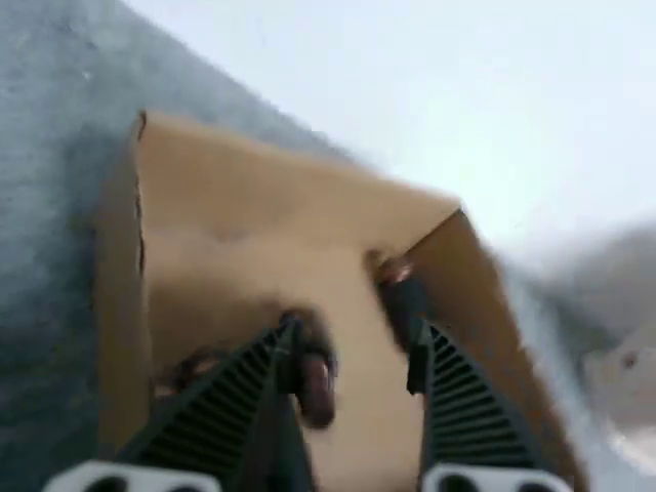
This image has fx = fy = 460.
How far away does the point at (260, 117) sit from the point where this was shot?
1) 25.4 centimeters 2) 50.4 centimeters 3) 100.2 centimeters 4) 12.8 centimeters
1)
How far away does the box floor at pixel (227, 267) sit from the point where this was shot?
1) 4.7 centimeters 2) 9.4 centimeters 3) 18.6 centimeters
3)
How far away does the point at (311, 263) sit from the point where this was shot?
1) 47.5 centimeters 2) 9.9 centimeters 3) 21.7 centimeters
3)
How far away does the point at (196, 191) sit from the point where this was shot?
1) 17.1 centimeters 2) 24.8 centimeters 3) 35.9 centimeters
1)
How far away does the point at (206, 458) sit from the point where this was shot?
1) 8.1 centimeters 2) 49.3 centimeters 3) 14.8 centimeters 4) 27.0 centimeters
1)
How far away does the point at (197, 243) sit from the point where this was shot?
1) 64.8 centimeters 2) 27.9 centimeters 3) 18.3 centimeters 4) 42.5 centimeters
3)
